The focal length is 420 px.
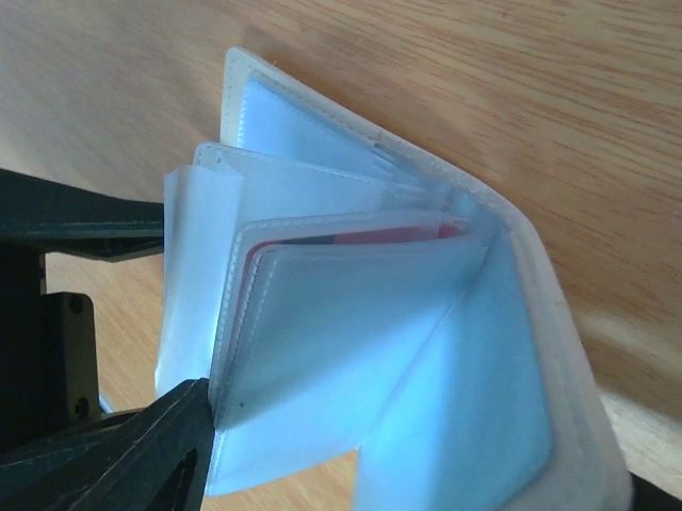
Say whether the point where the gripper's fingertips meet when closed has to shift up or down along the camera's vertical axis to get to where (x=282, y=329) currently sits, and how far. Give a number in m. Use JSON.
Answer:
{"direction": "up", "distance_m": 0.019}

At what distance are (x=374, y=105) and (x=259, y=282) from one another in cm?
6.3

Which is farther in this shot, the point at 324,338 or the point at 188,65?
the point at 188,65

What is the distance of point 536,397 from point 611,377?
42 mm

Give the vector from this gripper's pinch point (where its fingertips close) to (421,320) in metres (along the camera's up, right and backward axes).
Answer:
(0.018, 0.019, -0.002)

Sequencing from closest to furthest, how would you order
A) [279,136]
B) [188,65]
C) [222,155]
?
[222,155] → [279,136] → [188,65]

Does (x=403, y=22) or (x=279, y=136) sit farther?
(x=279, y=136)

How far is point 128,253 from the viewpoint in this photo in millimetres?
163

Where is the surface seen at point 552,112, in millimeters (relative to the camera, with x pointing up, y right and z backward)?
(29, 44, -84)

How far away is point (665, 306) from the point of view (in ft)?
0.27

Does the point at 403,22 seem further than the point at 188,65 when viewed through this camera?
No

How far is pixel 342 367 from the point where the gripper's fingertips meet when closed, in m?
0.007

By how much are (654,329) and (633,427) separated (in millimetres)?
25

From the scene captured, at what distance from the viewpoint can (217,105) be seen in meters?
0.15

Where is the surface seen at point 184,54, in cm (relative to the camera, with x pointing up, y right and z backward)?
(7.2, -5.5, -15.1)

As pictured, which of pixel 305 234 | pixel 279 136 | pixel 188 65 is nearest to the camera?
pixel 305 234

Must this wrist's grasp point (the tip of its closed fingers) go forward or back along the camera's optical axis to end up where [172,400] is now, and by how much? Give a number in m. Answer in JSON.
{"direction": "back", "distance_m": 0.017}

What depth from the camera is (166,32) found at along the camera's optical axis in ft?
0.50

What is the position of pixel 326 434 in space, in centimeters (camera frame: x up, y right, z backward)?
(-5.1, -0.3, -11.7)

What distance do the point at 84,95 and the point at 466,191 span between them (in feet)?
0.66

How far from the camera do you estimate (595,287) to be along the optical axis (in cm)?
8.9

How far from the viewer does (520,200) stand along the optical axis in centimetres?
9.3

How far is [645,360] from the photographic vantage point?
0.09m

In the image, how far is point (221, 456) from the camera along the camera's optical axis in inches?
3.78

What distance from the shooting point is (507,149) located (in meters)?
0.09

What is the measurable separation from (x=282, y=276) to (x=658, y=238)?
72 millimetres

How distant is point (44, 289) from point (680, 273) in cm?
19.5
